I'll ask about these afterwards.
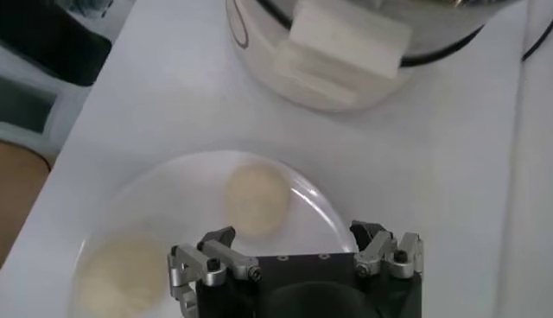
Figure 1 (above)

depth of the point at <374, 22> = 19.8 centimeters
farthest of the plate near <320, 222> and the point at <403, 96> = the point at <403, 96>
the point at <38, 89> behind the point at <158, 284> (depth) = 49.2 centimeters
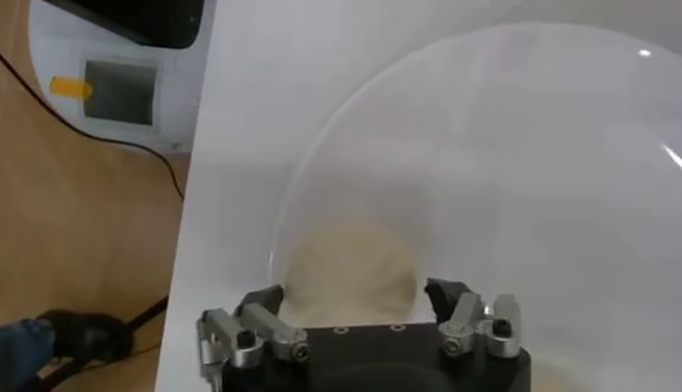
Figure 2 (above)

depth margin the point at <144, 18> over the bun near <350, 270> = 51.0 centimeters
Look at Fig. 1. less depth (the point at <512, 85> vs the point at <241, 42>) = the point at <241, 42>
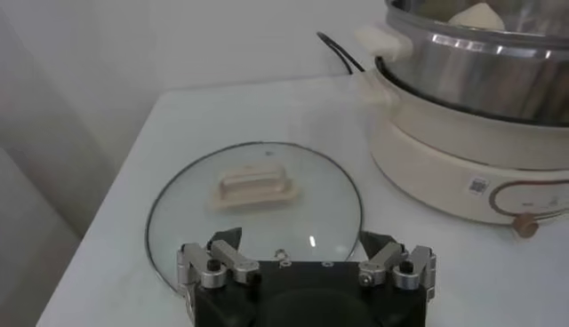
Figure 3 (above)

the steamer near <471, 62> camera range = 25.7 centimeters
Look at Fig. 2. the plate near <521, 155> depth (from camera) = 24.6 centimeters
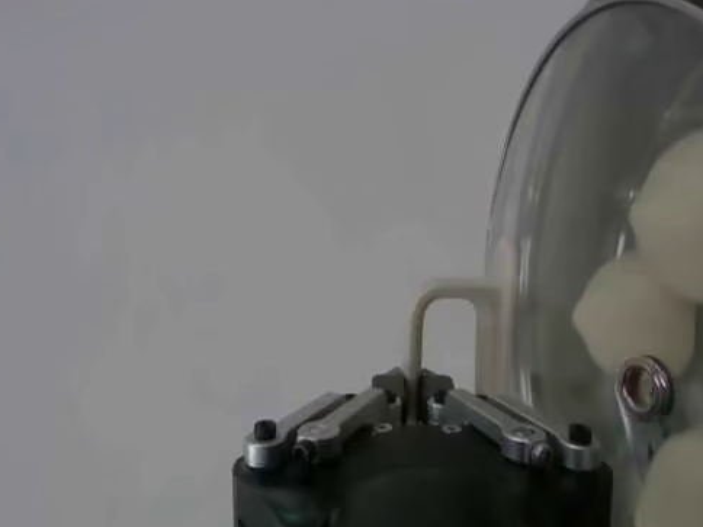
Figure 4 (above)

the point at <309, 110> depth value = 53.4 centimeters
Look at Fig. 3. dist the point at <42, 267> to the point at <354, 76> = 80.2 centimeters
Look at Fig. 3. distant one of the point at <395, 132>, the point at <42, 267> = the point at <42, 267>
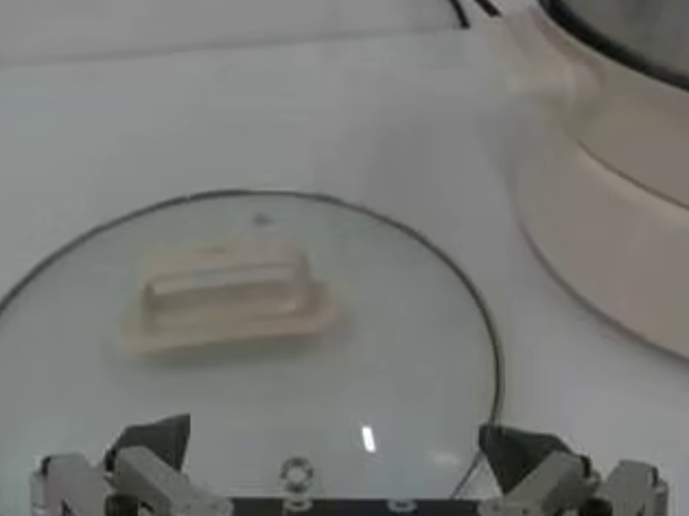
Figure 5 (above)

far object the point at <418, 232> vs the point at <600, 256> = the point at <418, 232>
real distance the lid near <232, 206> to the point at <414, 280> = 13.3 centimeters
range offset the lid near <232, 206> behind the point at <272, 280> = 11.9 centimeters
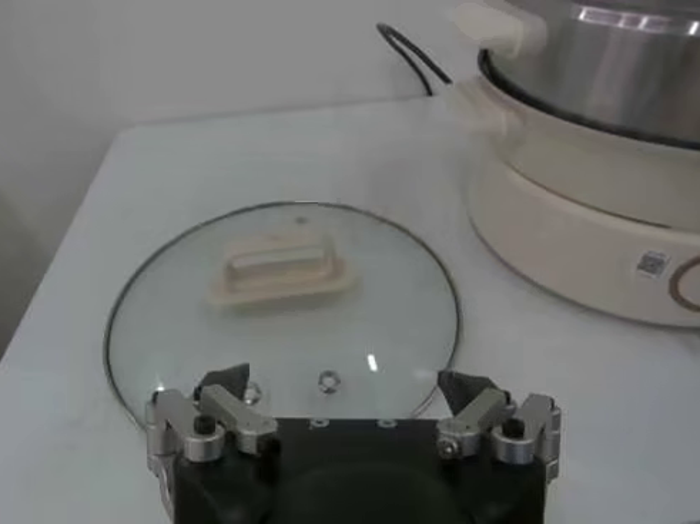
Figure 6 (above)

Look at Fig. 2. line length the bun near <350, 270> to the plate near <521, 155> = 12.9 centimeters
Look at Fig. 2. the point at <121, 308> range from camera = 105.5 centimeters
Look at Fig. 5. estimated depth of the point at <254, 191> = 48.6 centimeters
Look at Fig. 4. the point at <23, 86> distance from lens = 57.5 centimeters
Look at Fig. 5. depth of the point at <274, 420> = 33.1 centimeters
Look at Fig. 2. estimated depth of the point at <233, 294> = 26.9 centimeters
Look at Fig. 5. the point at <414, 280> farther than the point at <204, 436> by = 9.0 centimeters
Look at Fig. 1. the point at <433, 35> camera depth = 22.5 centimeters
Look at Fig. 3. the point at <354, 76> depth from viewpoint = 67.8 centimeters
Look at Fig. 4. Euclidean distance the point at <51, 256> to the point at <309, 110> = 33.7 centimeters
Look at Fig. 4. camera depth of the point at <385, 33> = 53.6 centimeters
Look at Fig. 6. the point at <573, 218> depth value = 33.4 centimeters
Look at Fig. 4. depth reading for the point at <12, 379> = 56.2 centimeters
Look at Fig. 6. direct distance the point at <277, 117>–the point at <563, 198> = 41.9 centimeters
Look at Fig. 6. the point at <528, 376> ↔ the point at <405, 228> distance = 18.2 centimeters
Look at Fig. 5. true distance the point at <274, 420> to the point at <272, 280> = 6.7 centimeters
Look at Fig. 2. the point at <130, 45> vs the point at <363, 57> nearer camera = the point at <363, 57>
